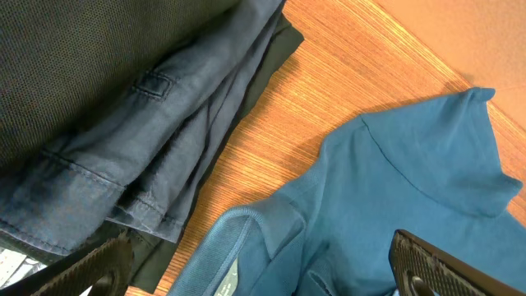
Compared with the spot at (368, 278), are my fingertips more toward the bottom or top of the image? Top
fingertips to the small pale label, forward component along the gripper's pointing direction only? 3.4 inches
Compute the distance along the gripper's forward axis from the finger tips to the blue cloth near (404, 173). 7.8 inches
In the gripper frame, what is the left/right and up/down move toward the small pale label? Left 1.2 inches / down 5.4 inches
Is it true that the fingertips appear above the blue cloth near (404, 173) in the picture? No
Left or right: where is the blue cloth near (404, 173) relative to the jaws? Right
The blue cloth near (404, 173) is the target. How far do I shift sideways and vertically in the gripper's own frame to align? Right 6.6 inches / down 3.6 inches
